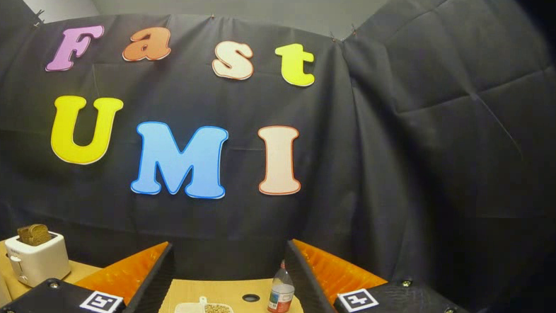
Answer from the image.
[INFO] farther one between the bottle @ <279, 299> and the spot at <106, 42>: spot at <106, 42>
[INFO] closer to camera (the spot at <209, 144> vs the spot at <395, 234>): spot at <395, 234>
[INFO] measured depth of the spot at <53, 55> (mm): 632
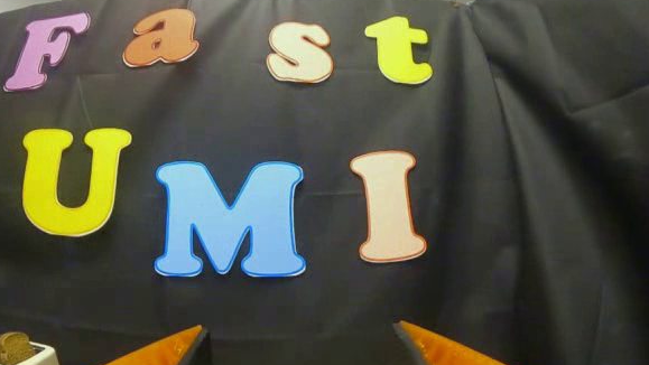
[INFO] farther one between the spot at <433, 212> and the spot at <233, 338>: spot at <433, 212>
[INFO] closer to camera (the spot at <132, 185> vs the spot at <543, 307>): spot at <543, 307>
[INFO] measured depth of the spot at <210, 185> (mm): 889
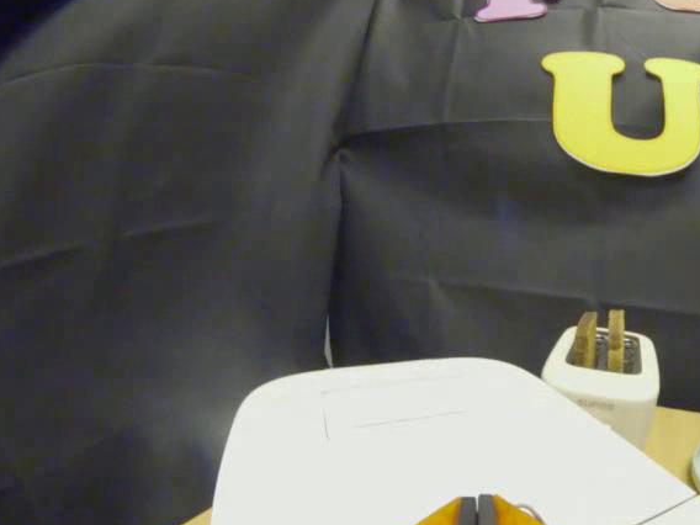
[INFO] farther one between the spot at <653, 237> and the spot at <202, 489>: spot at <202, 489>
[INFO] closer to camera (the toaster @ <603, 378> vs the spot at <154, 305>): toaster @ <603, 378>
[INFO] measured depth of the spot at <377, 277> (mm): 961
